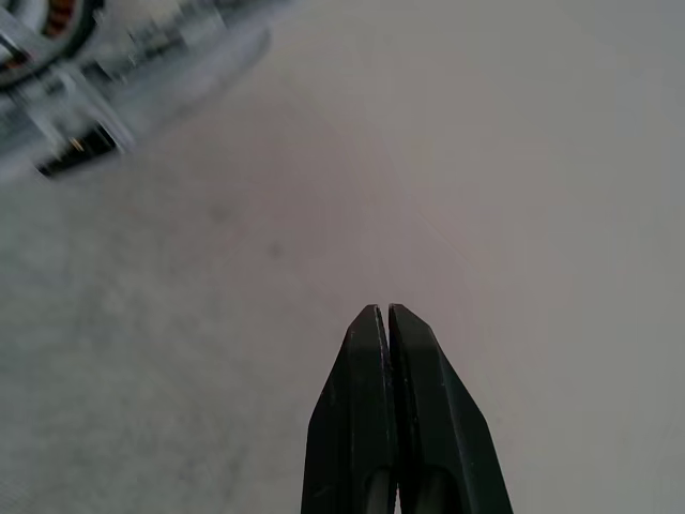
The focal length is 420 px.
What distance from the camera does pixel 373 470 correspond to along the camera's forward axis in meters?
0.059

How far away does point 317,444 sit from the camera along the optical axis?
0.067 metres

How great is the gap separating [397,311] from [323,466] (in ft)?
0.122

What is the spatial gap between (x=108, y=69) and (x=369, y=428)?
0.375 feet

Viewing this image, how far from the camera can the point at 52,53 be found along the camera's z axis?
0.113 m

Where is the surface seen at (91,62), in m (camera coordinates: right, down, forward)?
(-0.067, -0.052, 0.114)

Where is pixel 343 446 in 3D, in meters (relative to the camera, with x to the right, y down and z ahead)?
(0.001, 0.029, 0.064)

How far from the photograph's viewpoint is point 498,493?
0.061 meters

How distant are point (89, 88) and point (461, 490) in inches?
5.04

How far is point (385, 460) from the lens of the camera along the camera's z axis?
0.197ft

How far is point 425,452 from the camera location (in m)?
0.061

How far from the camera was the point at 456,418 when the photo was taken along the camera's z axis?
67mm

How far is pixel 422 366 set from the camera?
7.5cm

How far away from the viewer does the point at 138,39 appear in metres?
0.116

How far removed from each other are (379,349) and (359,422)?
0.056ft

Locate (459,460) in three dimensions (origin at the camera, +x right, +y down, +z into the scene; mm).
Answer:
(18, 30, 60)
